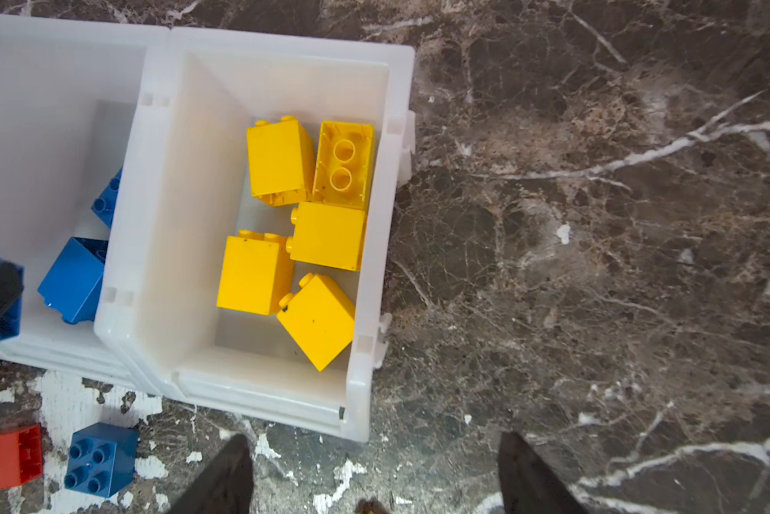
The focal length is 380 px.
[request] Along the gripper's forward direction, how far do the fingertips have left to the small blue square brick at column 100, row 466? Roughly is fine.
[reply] Approx. 3 inches.
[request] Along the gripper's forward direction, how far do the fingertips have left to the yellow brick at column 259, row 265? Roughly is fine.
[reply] Approx. 5 inches.
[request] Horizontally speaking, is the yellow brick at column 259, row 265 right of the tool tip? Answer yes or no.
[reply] No.
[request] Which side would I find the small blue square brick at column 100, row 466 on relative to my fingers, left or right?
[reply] Left.
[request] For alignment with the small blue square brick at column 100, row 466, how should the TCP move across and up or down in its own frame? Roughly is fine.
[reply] 7 inches left, 5 inches down.
